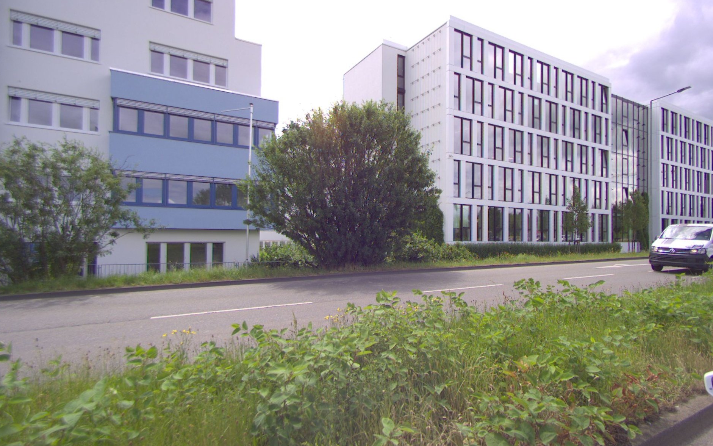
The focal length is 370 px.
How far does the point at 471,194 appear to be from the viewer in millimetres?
31895

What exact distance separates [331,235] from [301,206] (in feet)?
4.96

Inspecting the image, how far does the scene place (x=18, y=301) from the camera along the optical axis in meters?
7.62

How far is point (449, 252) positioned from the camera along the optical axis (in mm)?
23453

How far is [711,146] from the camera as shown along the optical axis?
189 feet

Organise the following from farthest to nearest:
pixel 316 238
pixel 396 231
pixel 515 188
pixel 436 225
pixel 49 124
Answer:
pixel 515 188 > pixel 436 225 > pixel 49 124 > pixel 396 231 > pixel 316 238

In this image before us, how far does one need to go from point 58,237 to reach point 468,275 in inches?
456

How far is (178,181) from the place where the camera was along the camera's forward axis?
25.8m

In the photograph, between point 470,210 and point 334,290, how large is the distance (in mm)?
25034

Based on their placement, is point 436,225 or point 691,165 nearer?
point 436,225

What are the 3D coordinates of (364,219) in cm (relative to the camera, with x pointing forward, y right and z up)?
(1264, 27, 11)

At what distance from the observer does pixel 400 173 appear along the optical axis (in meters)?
14.1

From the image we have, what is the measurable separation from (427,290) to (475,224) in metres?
24.3

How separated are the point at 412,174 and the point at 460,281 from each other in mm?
5455

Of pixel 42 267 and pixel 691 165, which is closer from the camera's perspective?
pixel 42 267

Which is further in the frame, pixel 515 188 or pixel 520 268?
pixel 515 188

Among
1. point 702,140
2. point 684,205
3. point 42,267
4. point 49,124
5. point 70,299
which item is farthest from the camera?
point 702,140

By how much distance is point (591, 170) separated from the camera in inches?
1622

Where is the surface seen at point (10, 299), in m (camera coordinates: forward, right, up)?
(7.81, -7.17, -1.52)

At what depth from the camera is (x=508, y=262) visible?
1625 cm

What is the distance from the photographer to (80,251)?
10.3m

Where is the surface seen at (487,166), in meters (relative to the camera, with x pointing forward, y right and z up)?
(33.58, 11.83, 4.91)

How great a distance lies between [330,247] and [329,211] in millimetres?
1194
